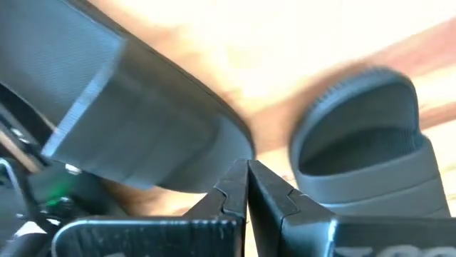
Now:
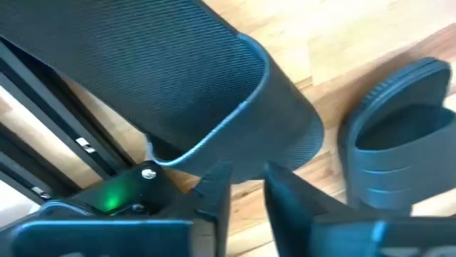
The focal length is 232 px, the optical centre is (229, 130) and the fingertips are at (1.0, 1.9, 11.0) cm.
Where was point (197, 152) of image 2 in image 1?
[66, 138]
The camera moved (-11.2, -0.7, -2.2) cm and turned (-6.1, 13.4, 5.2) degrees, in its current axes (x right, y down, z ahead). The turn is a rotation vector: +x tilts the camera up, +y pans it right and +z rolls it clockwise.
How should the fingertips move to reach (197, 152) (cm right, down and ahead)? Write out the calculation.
In image 1: (66, 138)
Lens distortion: small
Without the rotation = (66, 138) rotated by (6.1, -13.4, -5.2) degrees = (-32, 133)
Shift in x = -32 - 197 = -229 px
Pixels from centre = -32 - 229 = -261 px
Depth = (focal length * move right - pixels from centre * move ahead) / shift = (232 * (-11.2) - (-261) * (-2.2)) / (-229) = (-2598.4 - 574.2) / (-229) = -3172.6 / (-229) = 13.9 cm
Right of the camera = (x - centre x) * depth / focal length = (197 - 229) * 13.9 / 232 = -1.9 cm
Down from the camera = (y - centre y) * depth / focal length = (152 - 130) * 13.9 / 232 = 1.3 cm
Offset = (right, down, depth) - fingertips = (-1.9, 1.3, 13.9) - (1.0, 1.9, 11.0) = (-2.9, -0.6, 2.9) cm
Would the fingertips close on that exact spot? no
